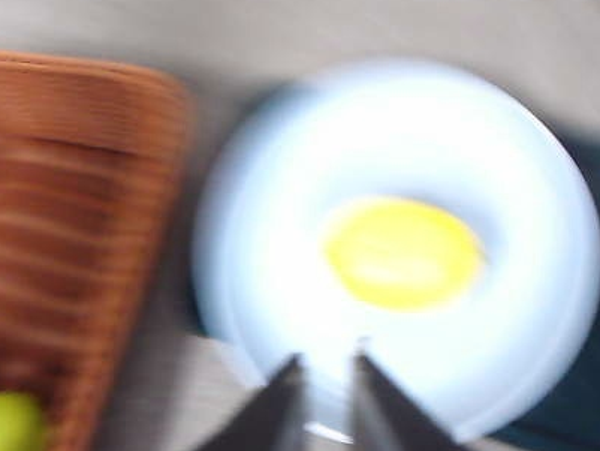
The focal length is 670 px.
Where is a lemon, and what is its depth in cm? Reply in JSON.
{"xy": [403, 252], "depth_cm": 31.4}
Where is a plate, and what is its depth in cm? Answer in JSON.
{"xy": [274, 180], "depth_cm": 38.4}
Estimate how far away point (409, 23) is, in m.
0.419
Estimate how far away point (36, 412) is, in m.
0.351
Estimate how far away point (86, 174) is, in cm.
43.5
